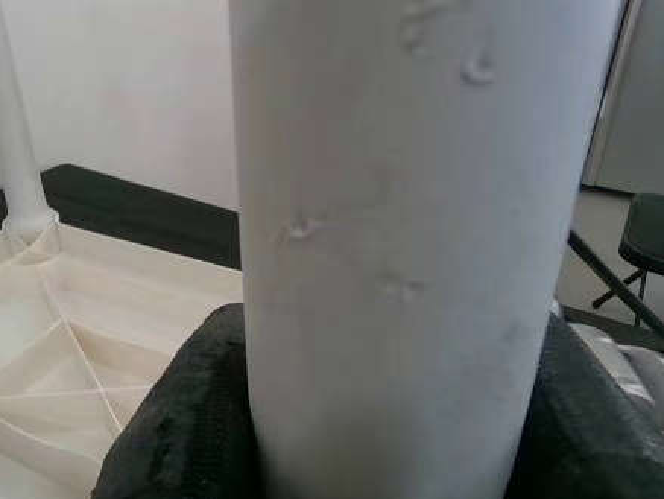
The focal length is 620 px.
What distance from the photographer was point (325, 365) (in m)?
0.057

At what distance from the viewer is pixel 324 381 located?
0.057 metres

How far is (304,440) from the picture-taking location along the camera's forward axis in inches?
2.36

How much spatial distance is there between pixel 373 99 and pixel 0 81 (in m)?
0.549

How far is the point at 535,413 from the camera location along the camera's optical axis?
63 mm

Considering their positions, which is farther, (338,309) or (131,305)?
(131,305)

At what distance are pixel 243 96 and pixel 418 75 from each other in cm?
1.8

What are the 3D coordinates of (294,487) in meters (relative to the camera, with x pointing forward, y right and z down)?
(0.063, -0.004, 0.024)

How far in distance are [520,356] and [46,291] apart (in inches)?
22.55

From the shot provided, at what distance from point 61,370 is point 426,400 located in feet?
1.598

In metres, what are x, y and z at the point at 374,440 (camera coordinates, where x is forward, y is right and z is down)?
(0.058, 0.004, 0.018)

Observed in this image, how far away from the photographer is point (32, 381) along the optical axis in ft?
1.544

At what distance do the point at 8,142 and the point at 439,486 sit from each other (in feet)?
1.875

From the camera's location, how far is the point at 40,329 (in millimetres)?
520

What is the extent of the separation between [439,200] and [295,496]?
0.034m

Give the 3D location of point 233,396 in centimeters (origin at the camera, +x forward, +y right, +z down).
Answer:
(6.5, -1.0, 1.6)

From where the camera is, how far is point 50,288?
561 millimetres

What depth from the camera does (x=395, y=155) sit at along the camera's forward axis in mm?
56

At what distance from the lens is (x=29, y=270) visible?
577 millimetres

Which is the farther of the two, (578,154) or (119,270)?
(119,270)
